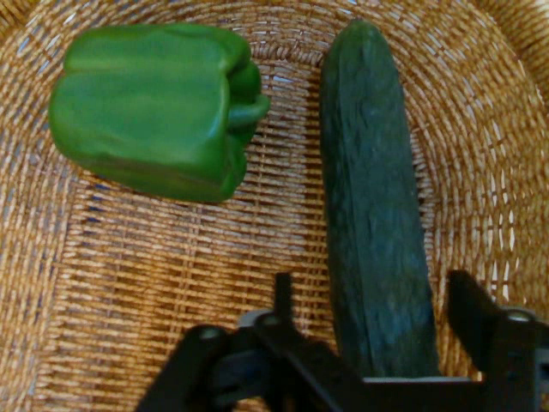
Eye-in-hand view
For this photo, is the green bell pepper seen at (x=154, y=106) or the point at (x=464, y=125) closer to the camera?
The green bell pepper seen at (x=154, y=106)

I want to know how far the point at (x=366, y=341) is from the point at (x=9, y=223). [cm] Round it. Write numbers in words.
Seventeen centimetres

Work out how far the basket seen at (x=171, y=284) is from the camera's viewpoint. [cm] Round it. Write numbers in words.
Twenty-five centimetres

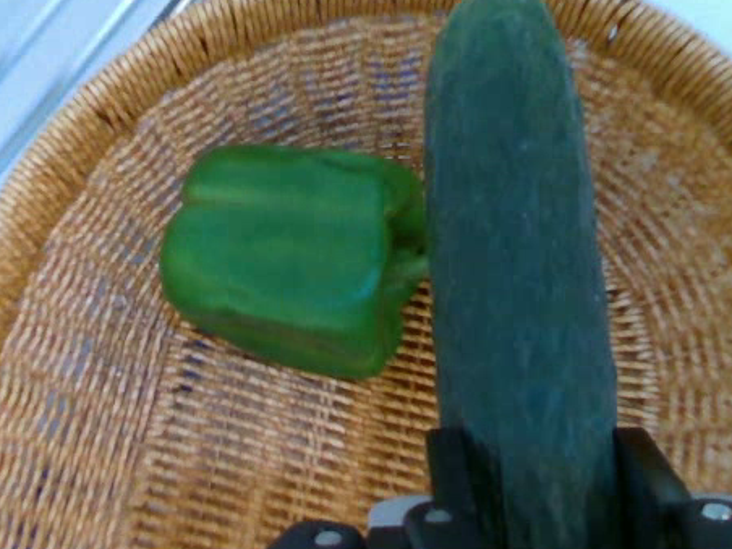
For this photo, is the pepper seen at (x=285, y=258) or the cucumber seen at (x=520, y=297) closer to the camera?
The cucumber

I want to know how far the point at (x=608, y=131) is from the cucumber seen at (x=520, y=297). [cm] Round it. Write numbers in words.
Eighteen centimetres

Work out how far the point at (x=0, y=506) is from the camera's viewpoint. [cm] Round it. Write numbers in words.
Thirty-two centimetres

